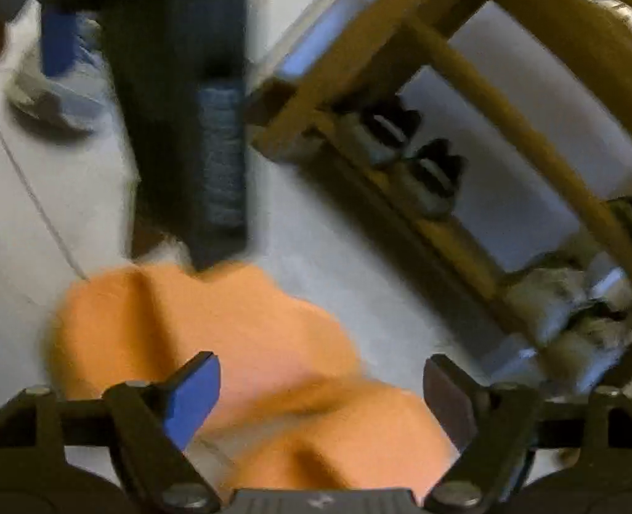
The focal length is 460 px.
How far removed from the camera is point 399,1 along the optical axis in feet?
1.665

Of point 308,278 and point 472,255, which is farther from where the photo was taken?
point 472,255

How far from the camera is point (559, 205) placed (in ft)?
2.628

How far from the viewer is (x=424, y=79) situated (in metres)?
0.845

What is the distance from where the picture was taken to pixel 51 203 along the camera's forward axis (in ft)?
0.863

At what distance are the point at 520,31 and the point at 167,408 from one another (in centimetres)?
92.0

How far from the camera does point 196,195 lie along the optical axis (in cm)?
10.7

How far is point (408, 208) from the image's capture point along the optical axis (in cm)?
55.1

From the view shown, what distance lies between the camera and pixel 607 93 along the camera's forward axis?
0.607 meters

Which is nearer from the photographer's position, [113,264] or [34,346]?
[34,346]

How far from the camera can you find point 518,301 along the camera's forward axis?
0.508 metres

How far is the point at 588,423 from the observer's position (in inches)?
2.76

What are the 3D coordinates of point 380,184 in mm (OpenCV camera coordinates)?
(80, -89, 561)

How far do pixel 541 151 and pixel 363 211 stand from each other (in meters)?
0.320

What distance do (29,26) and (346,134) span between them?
1.322 feet

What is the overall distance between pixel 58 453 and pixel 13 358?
5.99 inches

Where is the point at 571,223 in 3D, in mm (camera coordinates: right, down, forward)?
(493, -64, 797)

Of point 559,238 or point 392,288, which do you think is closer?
point 392,288

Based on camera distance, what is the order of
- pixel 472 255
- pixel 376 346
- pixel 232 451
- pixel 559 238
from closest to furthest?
pixel 232 451 → pixel 376 346 → pixel 472 255 → pixel 559 238

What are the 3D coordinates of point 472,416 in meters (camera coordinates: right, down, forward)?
(0.033, 0.034, 0.091)

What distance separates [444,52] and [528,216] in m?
0.450

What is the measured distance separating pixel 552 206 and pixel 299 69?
0.536 meters

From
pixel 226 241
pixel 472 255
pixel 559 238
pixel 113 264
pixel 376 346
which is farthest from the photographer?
pixel 559 238
